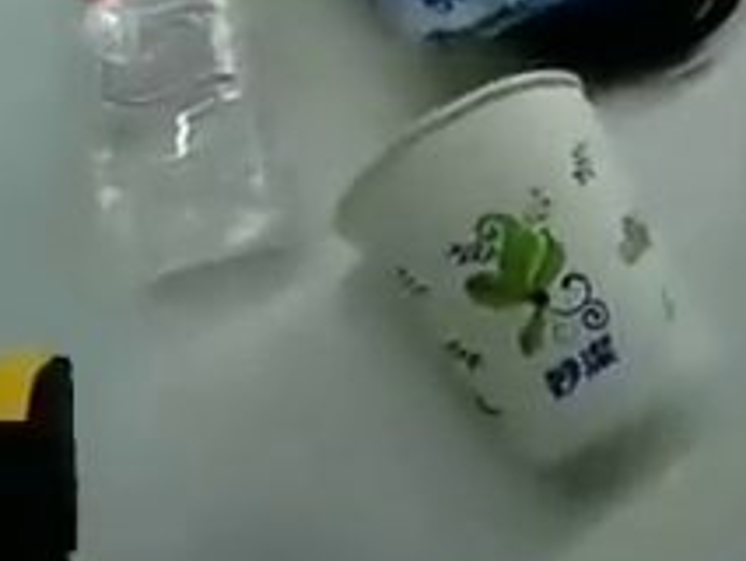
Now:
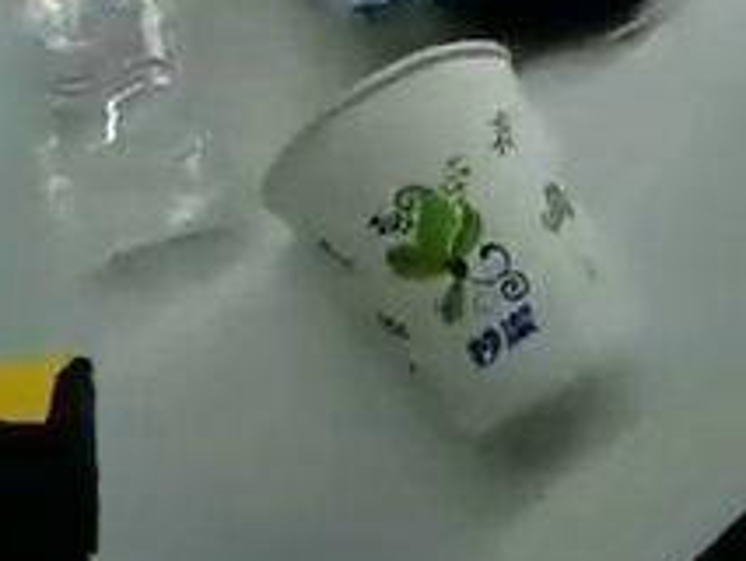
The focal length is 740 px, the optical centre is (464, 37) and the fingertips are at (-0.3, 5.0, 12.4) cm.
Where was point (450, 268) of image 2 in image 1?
[531, 298]
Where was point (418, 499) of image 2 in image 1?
[473, 529]
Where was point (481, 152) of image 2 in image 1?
[563, 182]
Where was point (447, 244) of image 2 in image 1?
[529, 274]
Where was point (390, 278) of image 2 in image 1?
[468, 306]
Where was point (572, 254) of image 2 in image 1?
[650, 285]
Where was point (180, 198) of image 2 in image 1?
[244, 215]
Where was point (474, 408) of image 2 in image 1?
[541, 437]
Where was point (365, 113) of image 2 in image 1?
[445, 140]
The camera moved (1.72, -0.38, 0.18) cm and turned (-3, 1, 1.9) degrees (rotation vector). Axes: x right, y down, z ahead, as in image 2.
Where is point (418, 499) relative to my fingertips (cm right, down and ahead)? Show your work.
Same point in image 1: (473, 529)
Lens distortion: too large to triangulate
Depth ≈ 16.8 cm
Right of the camera ≈ -1.2 cm
Down from the camera ≈ 12.2 cm
Offset = (right, down, depth) − fingertips = (-1.2, 12.2, 16.8) − (-0.3, 5.0, 12.4) = (-0.9, 7.2, 4.4) cm
If I closed now, would that point be between the fingertips? no
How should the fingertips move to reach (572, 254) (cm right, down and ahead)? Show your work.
Same point in image 1: (650, 285)
Lens distortion: too large to triangulate
Depth ≈ 16.8 cm
Right of the camera ≈ 2.5 cm
Down from the camera ≈ 5.1 cm
Offset = (right, down, depth) − fingertips = (2.5, 5.1, 16.8) − (-0.3, 5.0, 12.4) = (2.8, 0.1, 4.4) cm
If I closed now, would that point be between the fingertips? no
